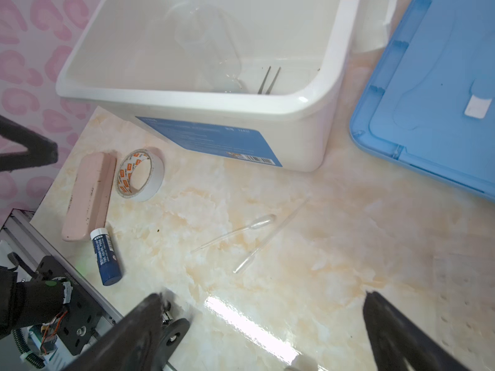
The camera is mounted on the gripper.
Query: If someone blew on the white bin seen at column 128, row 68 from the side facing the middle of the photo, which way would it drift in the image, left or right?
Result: Left.
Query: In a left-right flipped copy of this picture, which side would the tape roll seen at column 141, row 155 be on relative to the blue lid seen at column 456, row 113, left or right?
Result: Right.
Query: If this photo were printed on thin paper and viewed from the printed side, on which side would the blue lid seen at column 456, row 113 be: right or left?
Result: Right.
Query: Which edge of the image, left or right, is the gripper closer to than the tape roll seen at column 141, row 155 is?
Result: Right.
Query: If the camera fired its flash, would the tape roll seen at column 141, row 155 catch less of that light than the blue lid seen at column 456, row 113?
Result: Yes.
